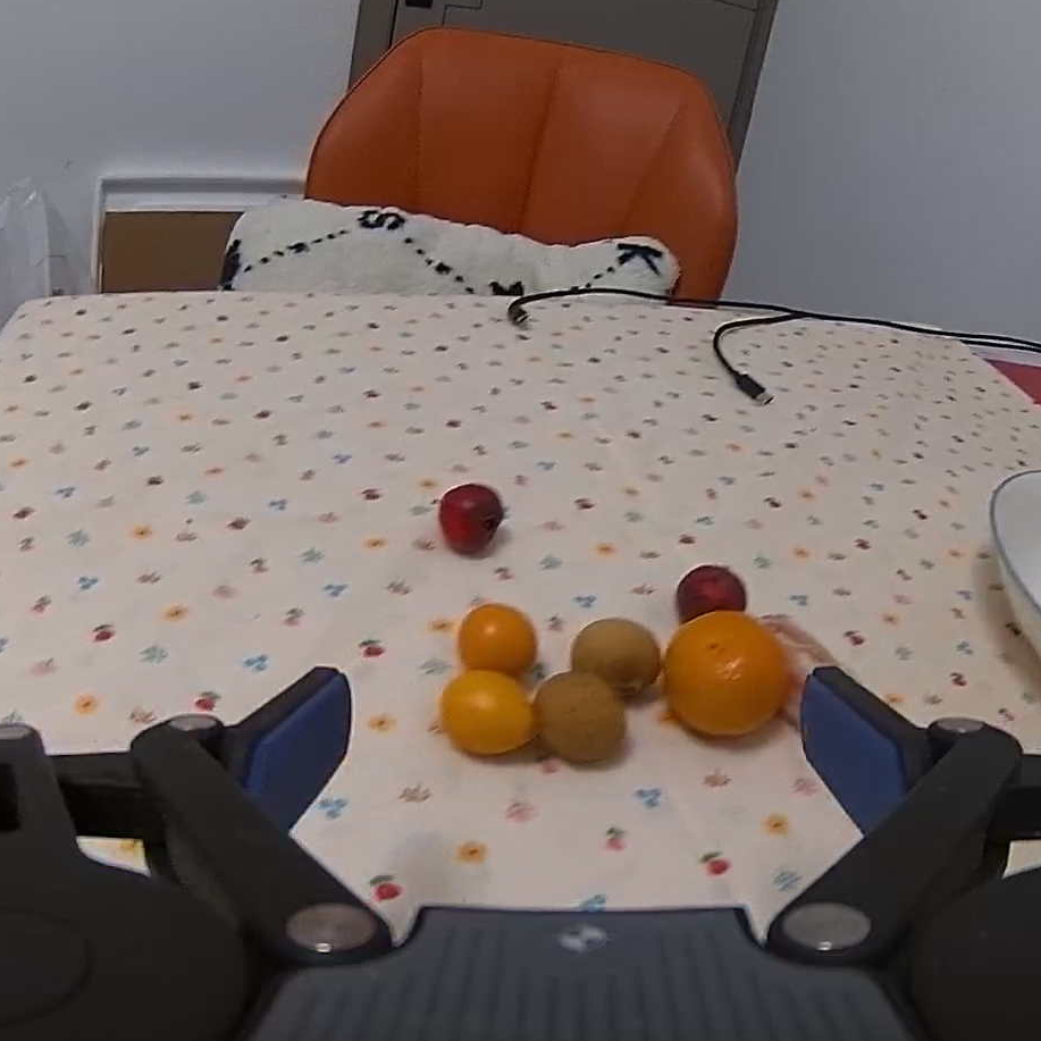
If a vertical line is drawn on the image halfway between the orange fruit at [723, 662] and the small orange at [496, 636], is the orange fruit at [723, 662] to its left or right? Right
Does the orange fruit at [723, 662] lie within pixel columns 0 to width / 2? No
